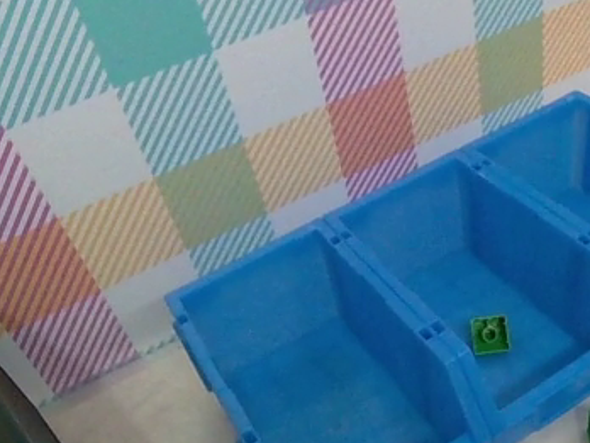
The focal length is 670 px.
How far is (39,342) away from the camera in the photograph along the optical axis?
0.647 metres

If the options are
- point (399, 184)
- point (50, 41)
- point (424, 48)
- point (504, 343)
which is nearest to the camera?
point (50, 41)

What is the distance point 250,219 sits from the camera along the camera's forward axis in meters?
0.676

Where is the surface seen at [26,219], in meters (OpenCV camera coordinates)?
(-0.222, 0.000, 0.584)

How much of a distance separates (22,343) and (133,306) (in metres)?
0.103

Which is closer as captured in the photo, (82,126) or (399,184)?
(82,126)

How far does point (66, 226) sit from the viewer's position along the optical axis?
1.977ft

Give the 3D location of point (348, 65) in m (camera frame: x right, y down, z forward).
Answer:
(0.052, -0.146, 0.635)

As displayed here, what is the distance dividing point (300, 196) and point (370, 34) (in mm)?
172

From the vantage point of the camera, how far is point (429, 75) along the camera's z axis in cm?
67.8

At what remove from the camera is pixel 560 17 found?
0.711m

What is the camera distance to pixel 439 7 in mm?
646

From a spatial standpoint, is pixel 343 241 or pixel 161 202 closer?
pixel 343 241

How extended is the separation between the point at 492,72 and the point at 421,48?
10.1cm

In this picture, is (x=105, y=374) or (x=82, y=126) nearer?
(x=82, y=126)

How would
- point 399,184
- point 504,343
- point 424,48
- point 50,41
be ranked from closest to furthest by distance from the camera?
point 50,41, point 504,343, point 399,184, point 424,48

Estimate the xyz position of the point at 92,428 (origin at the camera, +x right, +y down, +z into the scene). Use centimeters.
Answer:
(-18.4, 19.0, 62.2)

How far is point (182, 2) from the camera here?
549 millimetres

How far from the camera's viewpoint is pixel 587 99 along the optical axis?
0.650 m

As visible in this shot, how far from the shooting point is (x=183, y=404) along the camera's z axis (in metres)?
0.618

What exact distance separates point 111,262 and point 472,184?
1.126 feet

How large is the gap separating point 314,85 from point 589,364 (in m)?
0.345

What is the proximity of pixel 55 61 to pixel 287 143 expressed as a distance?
0.214m
